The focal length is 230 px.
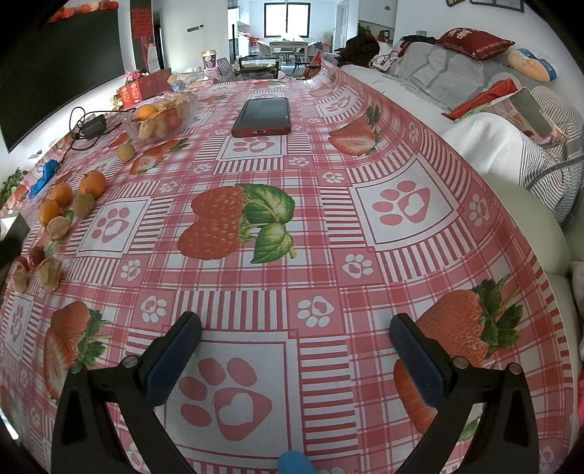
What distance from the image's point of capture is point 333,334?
110mm

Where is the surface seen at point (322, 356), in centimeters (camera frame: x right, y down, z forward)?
(1.4, 5.3, 10.3)

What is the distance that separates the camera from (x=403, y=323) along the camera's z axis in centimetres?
9.2

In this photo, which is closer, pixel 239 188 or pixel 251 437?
pixel 251 437

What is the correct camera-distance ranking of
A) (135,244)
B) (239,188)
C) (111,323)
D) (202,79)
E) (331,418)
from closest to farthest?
(331,418)
(111,323)
(135,244)
(239,188)
(202,79)

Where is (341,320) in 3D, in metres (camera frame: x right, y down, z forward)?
(0.025, 0.038, 0.114)

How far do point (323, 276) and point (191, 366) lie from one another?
3.55 inches

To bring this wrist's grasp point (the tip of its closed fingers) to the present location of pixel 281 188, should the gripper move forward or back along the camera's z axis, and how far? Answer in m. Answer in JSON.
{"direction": "forward", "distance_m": 0.052}

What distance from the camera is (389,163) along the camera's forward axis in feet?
0.602

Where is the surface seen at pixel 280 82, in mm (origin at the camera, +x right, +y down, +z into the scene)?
(-35, -433, 469)

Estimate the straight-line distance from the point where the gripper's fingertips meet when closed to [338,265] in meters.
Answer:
0.037

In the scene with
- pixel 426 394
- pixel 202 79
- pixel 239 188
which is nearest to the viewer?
pixel 426 394

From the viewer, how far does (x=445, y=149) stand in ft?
0.409

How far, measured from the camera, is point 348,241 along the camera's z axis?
0.147 metres

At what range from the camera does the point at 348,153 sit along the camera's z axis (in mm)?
217

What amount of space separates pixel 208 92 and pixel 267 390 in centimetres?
60.9

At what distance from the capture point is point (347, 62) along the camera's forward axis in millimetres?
1798

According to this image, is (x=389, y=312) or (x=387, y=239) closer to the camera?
(x=389, y=312)

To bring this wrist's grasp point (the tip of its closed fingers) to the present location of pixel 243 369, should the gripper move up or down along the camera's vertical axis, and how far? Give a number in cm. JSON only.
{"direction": "down", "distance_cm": 2.3}

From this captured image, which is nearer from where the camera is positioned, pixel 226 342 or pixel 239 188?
pixel 226 342

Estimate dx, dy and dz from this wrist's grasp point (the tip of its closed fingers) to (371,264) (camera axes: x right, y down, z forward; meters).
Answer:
(0.047, -0.027, 0.006)

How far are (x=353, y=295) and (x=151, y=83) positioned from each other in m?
2.953

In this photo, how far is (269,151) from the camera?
0.224m

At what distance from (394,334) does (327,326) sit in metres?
0.035

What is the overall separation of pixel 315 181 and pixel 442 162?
4.24 inches

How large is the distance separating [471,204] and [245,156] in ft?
0.686

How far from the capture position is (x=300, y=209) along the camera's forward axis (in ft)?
0.546
